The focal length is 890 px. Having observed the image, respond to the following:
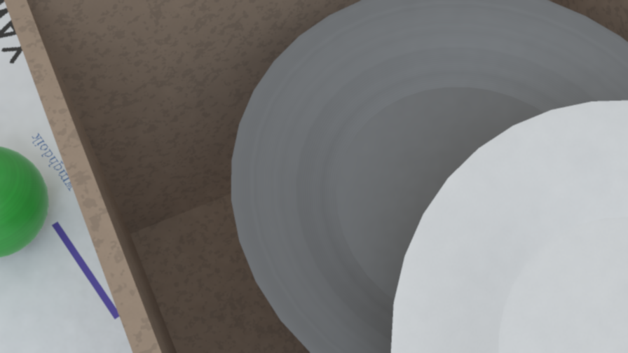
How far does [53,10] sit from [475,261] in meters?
0.204

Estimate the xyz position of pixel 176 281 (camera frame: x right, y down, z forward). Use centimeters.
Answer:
(-8.1, 6.2, 52.4)

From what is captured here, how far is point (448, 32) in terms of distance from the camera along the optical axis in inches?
16.18

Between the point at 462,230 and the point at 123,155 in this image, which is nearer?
the point at 462,230

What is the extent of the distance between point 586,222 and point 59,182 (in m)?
0.352

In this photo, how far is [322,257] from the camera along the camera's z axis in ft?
1.173

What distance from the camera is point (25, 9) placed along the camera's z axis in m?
0.349

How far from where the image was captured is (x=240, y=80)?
0.467 meters

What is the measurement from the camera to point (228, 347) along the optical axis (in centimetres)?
50.2

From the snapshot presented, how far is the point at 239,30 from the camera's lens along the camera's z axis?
435 millimetres

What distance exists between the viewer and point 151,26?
407 mm

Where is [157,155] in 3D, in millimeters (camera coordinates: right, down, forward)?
(-86, -12, 488)

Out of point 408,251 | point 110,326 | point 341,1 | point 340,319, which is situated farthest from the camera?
point 110,326

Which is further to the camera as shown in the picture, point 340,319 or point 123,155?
point 123,155

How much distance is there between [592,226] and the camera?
33.8cm

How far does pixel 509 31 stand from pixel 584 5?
0.116m

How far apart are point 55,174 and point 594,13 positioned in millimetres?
344

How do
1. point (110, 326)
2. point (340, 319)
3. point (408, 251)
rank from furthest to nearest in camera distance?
point (110, 326) → point (340, 319) → point (408, 251)

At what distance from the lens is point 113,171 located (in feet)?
1.586

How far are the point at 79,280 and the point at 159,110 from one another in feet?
0.443

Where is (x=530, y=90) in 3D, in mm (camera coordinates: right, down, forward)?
(100, -40, 408)

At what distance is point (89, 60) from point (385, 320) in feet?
0.595

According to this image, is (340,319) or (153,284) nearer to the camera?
(340,319)
